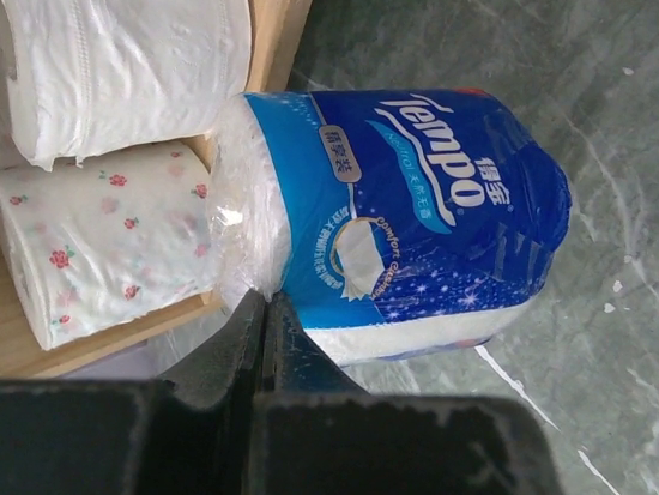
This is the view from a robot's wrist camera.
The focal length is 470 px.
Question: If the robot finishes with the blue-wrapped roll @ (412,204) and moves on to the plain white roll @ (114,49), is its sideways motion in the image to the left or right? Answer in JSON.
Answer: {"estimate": "left"}

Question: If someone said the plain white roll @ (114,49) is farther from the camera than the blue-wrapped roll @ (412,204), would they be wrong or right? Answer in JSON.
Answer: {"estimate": "right"}

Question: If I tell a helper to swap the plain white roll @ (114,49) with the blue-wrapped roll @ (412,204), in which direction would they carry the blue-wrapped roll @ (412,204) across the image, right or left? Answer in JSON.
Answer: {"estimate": "left"}

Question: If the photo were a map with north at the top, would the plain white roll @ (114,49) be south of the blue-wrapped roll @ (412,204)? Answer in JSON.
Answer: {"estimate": "no"}

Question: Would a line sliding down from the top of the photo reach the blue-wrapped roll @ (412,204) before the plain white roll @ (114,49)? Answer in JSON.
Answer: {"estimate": "no"}

